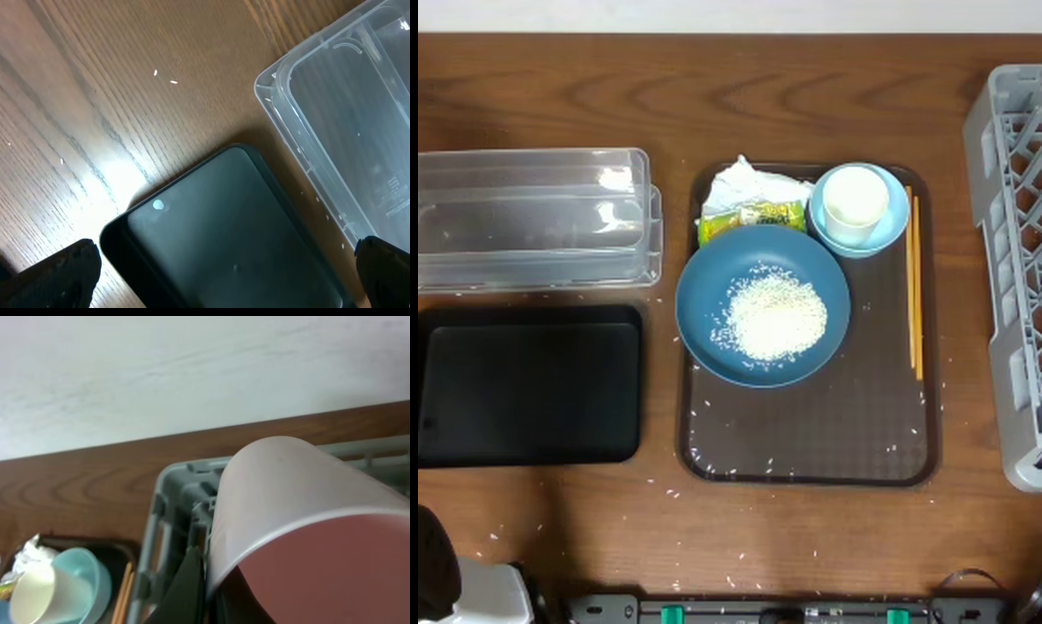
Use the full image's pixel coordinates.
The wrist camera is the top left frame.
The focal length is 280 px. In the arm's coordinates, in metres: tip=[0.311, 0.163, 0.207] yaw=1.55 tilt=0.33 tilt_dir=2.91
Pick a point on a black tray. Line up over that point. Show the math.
Black tray: at (216, 231)
Going straight down, the gripper lands at: (211, 158)
Error right in the image ≈ 0.007 m
Error up in the image ≈ -0.087 m
Image right, in the arm's axes = (cos(yaw), sin(yaw)) = (cos(1.55), sin(1.55)) = (0.021, 1.000)
Image up, in the arm's axes = (-sin(yaw), cos(yaw)) = (-1.000, 0.021)
Move = error right × image right + error up × image up = 0.007 × (0.021, 1.000) + (-0.087) × (-1.000, 0.021) = (0.087, 0.005) m
Target = tip + move = (0.311, 0.163) + (0.087, 0.005) = (0.398, 0.168) m
Length of the move = √(0.087² + 0.005²) = 0.087 m
Already lined up (within 0.02 m)? 0.087 ≥ 0.02, so no
